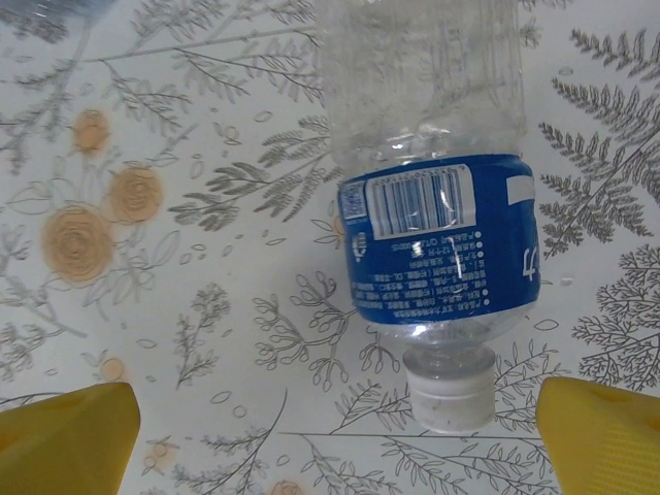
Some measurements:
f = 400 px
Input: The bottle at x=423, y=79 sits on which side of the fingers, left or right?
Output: Right
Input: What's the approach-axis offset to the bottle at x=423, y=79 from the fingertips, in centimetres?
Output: 11.3 cm
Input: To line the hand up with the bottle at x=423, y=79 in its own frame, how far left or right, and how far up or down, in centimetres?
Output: Right: 3.8 cm, up: 6.4 cm
